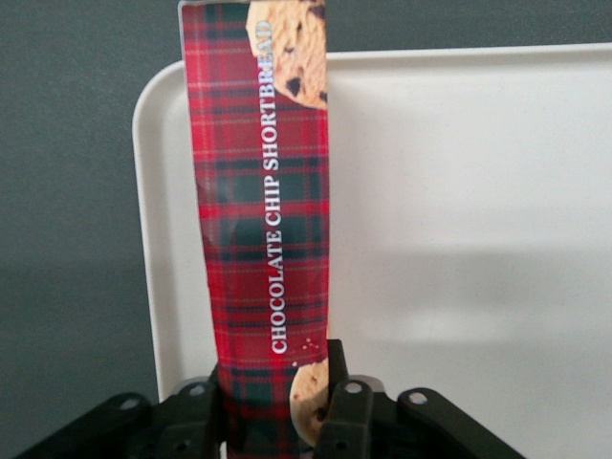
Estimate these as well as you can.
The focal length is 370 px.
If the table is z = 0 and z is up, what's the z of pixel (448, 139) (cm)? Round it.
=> It's 0 cm up.
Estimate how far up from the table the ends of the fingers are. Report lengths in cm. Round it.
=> I'd estimate 4 cm.
